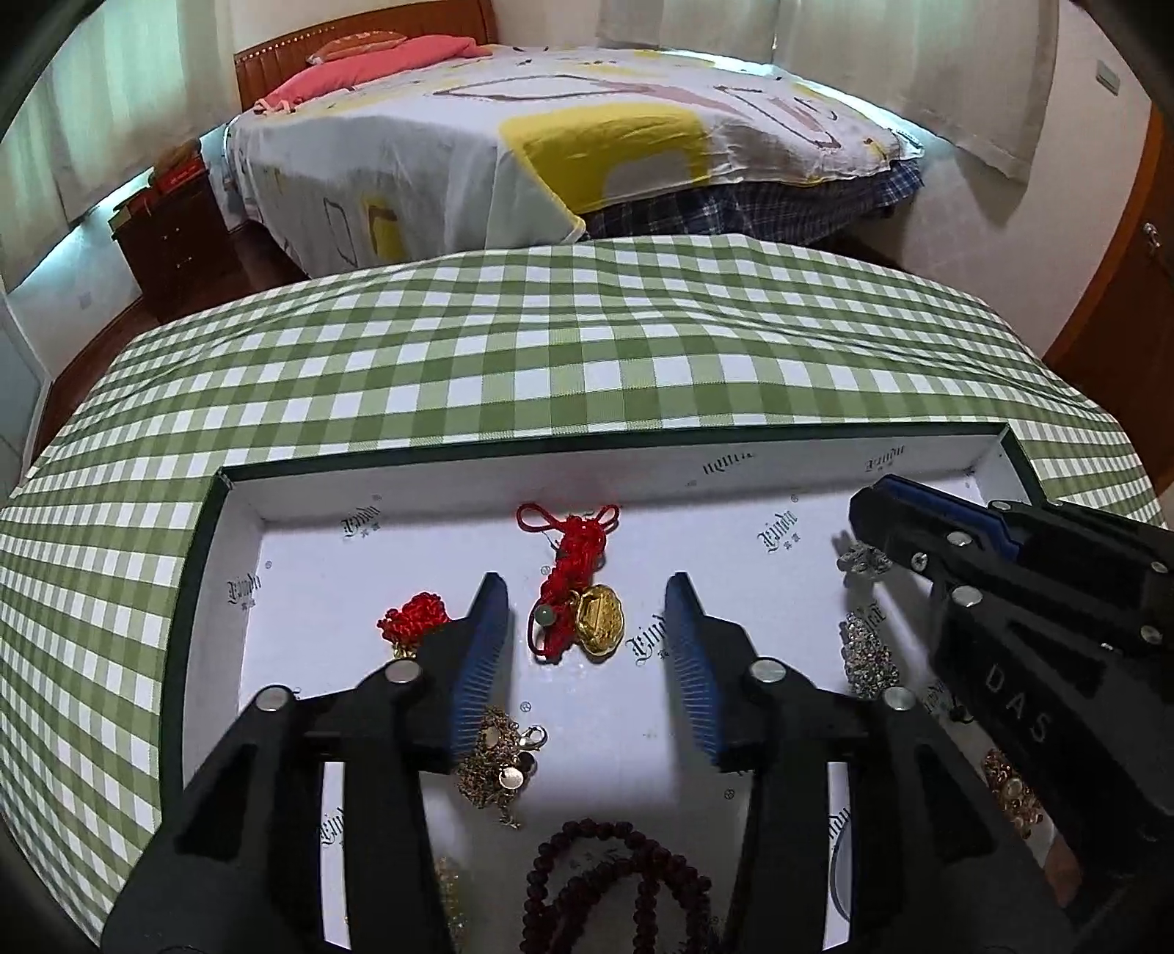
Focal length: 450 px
Can you tell me which is farther away, the red charm at pixel (585, 534) or the green checked cloth? The green checked cloth lies farther out.
What's the actual width across the gold charm at pixel (596, 614)? 1.4 cm
In this picture, how far from the camera is the gold charm at pixel (596, 614)? Roughly 12.6 cm.
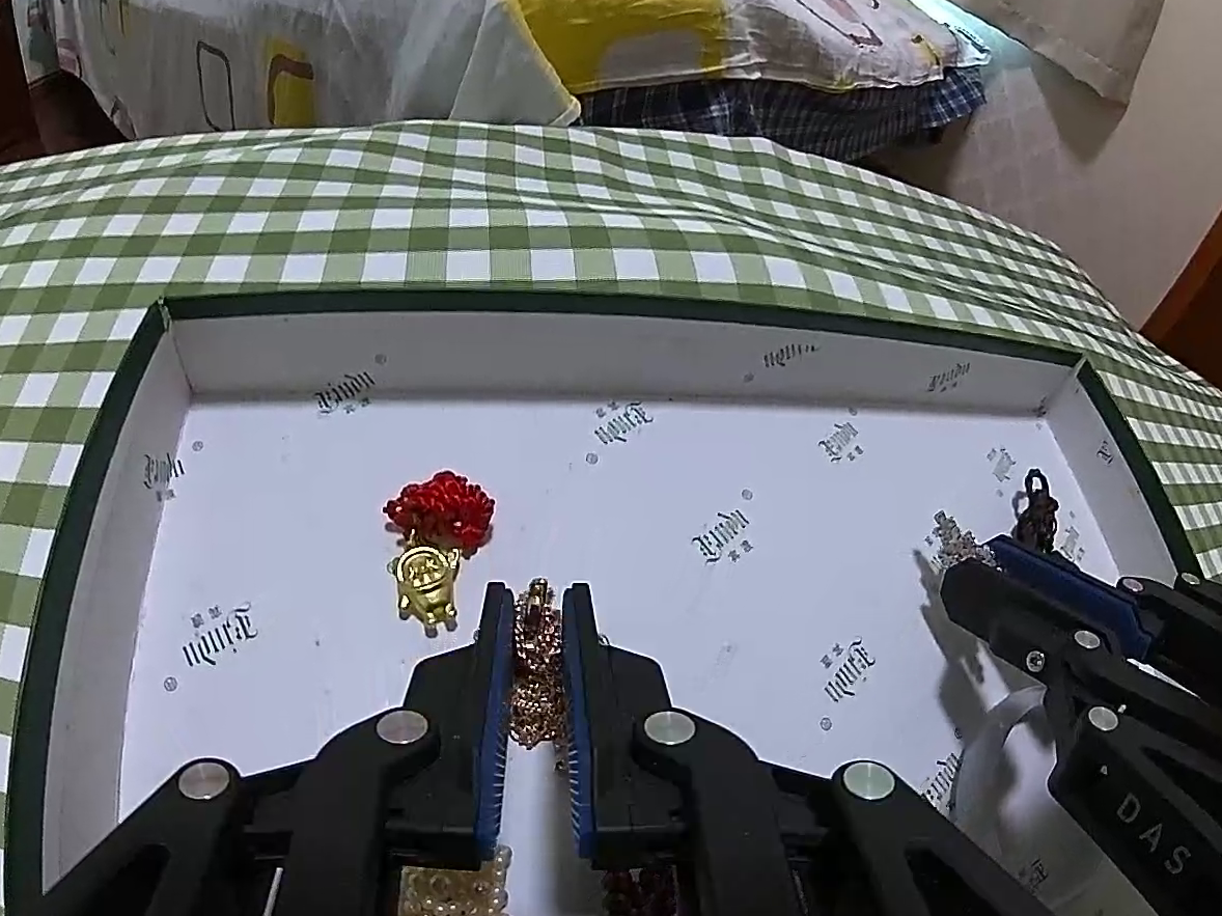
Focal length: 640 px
Can you tell me which is farther away, the tray or the red charm? The tray lies farther out.
What's the actual width across the red charm? 2.2 cm
